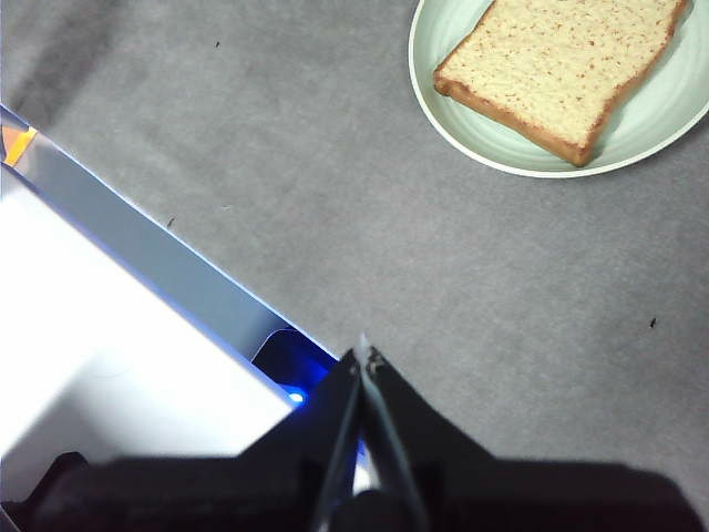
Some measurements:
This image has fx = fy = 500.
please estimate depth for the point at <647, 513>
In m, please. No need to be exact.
0.05 meters, roughly.
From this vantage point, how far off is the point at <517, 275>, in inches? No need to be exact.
Its depth is about 13 inches.
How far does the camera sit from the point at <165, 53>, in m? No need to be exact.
The depth is 0.44 meters.
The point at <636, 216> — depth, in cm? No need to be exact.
The point at <636, 216> sits about 31 centimeters away.
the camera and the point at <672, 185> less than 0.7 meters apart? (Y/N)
Y
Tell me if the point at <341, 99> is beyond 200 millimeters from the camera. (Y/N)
Y
